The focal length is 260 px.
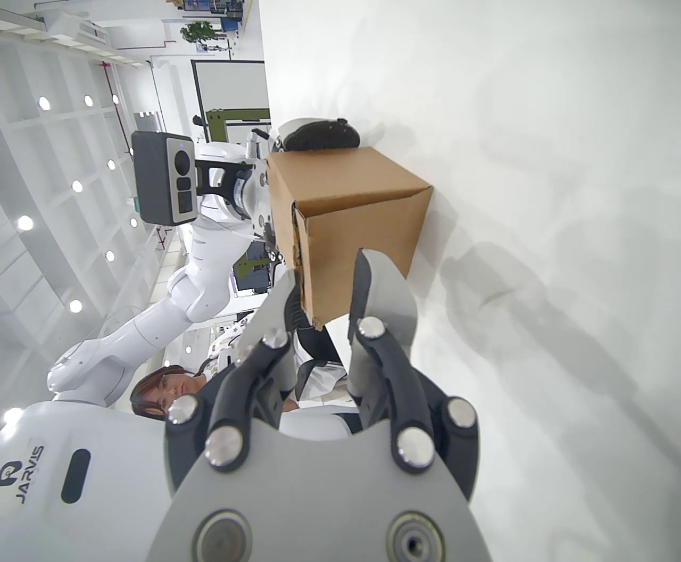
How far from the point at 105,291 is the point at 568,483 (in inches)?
252.44

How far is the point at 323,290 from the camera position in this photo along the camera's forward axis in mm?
154

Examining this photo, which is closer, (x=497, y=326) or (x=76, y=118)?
(x=497, y=326)

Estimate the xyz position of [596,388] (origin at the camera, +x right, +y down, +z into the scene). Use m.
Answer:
(0.089, 0.043, 0.079)

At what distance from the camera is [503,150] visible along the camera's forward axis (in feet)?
0.32

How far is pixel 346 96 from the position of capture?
216 mm

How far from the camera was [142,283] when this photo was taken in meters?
5.60

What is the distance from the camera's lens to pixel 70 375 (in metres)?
0.44

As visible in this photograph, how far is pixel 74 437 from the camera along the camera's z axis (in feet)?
1.05

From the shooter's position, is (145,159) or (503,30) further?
(145,159)

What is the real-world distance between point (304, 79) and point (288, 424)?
22.66 inches

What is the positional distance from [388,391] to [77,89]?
686.3 cm

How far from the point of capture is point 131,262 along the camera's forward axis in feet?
18.09

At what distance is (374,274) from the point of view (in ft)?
0.33

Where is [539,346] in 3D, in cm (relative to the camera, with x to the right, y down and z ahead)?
(8.2, 3.3, 9.8)

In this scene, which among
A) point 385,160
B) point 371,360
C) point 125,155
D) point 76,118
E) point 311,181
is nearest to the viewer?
point 371,360

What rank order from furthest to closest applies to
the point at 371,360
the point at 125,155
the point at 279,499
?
1. the point at 125,155
2. the point at 371,360
3. the point at 279,499

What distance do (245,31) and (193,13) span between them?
948mm

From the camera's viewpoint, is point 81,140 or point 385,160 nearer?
point 385,160

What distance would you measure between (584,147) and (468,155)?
47 millimetres

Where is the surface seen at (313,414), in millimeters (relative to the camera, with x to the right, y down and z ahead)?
(-50, 326, 539)

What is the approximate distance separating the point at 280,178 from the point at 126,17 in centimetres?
549.5

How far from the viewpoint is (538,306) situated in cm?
9.6
